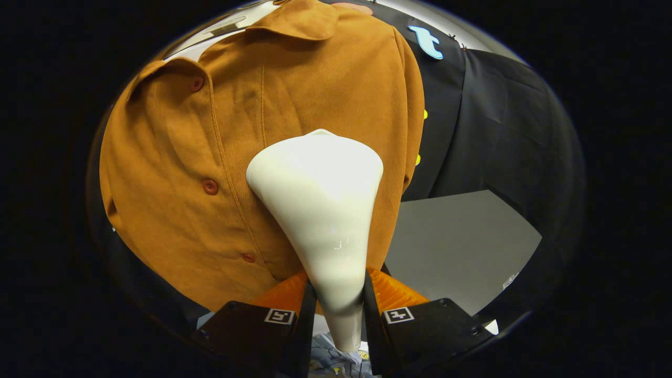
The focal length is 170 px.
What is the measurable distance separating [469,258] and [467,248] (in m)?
0.027

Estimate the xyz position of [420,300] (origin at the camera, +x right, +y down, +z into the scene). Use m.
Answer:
(0.048, 0.071, 0.076)

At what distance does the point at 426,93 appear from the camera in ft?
1.864

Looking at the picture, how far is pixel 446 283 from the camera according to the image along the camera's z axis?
0.187 m

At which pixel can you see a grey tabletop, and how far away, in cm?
(462, 246), 24.8 cm

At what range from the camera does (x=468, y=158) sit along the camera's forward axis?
75.7 centimetres

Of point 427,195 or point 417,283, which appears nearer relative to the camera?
point 417,283

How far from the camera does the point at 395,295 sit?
88 millimetres

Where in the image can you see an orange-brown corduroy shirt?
(173, 173)

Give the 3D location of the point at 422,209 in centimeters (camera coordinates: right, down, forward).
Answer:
(18.0, 3.4, 34.2)

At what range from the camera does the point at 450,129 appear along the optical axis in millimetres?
748

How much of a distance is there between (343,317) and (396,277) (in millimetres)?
132

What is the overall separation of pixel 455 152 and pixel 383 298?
103.9 cm

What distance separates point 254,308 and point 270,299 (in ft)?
0.066

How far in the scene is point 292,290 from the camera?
99 millimetres

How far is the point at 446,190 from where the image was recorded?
0.936 metres

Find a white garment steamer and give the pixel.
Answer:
[320,199]

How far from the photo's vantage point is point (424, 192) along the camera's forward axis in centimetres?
99.4

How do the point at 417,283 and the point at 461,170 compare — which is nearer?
the point at 417,283

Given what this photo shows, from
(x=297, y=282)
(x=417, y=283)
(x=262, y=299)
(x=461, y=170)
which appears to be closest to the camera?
(x=262, y=299)
